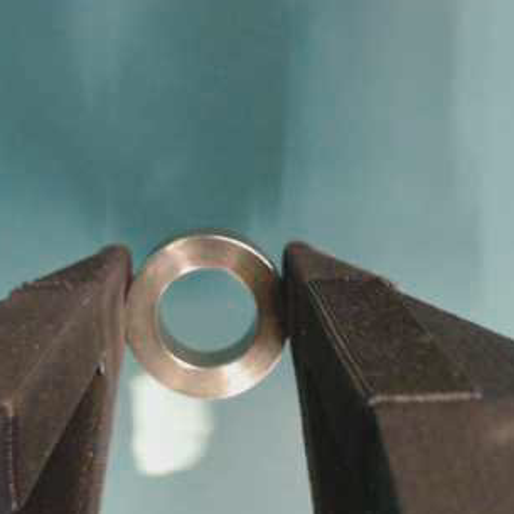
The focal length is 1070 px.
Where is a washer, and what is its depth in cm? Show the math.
Position in the image: (208, 374)
Edge pixels: (206, 233), (206, 398)
Size in the image = 398 − 233 = 165 px
Actual size ≈ 2.5 cm
Distance = focal length × actual size / size in the image = 1070 × 2.5 / 165 = 16.2 cm
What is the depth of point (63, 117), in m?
0.161
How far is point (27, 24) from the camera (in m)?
0.160
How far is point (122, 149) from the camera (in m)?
0.162
